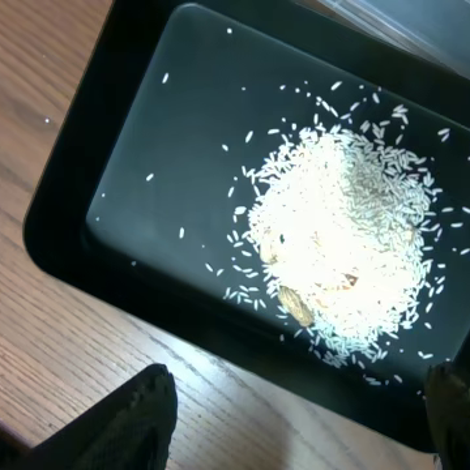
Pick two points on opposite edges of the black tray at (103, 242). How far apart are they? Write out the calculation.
Physical span ≈ 18.9 cm
Edge pixels: (232, 361), (382, 45)
Span in the image = √((382 - 232)² + (361 - 45)²) = 350 px
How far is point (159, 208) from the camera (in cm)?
26.5
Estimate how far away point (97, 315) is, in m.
0.277
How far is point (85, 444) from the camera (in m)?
0.060
